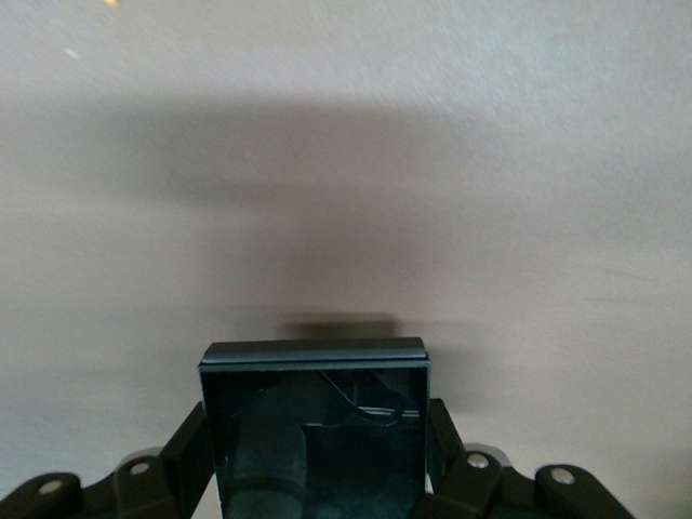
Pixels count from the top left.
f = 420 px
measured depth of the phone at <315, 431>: 132 mm
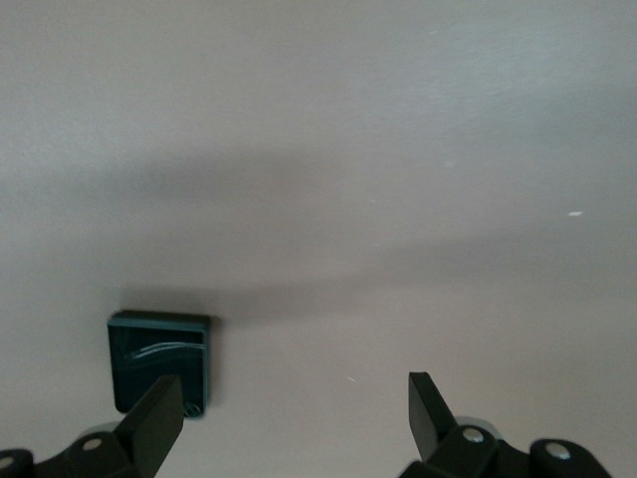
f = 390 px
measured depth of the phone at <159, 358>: 286 mm
